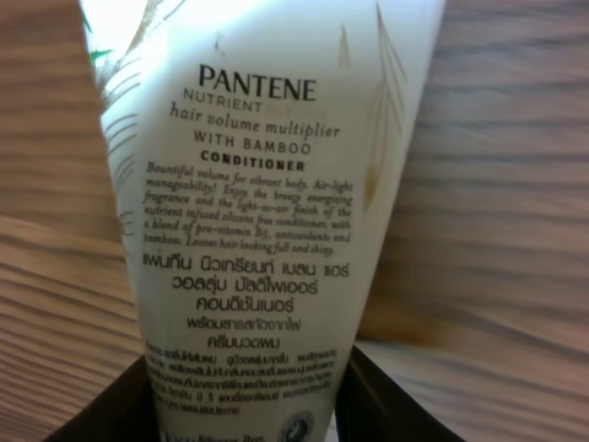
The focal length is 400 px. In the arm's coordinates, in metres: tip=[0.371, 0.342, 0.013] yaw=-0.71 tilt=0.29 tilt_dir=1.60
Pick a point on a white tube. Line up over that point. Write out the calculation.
White tube: at (261, 90)
Where the gripper would land: (253, 365)
Offset right in the picture ~ 0.003 m
Offset up in the picture ~ 0.062 m
Picture right, in the arm's axes = (cos(yaw), sin(yaw)) = (cos(-0.71), sin(-0.71)) = (0.758, -0.652)
Picture up, in the arm's axes = (-sin(yaw), cos(yaw)) = (0.652, 0.758)
Move = offset right * picture right + offset up * picture up = 0.003 * (0.758, -0.652) + 0.062 * (0.652, 0.758) = (0.043, 0.045) m
Target = tip + move = (0.371, 0.342) + (0.043, 0.045) = (0.414, 0.387) m
Length of the move = sqrt(0.043**2 + 0.045**2) = 0.062 m
Lined up already (within 0.02 m)? 0.062 >= 0.02, so no
